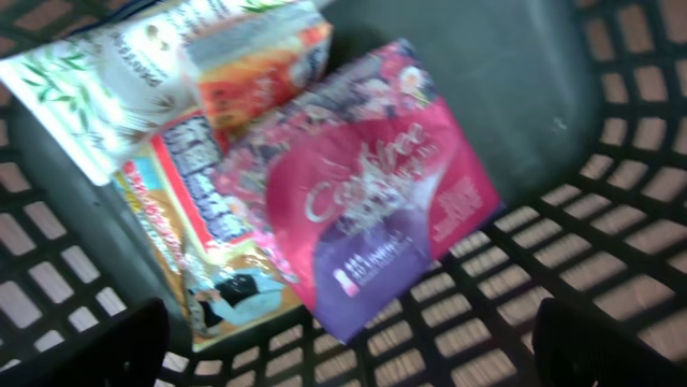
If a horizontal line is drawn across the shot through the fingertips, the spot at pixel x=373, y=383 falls below it.
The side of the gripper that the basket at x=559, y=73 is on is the right.
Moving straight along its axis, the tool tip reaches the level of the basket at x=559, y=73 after 17.9 centimeters.
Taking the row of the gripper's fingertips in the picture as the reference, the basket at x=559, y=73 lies above it.
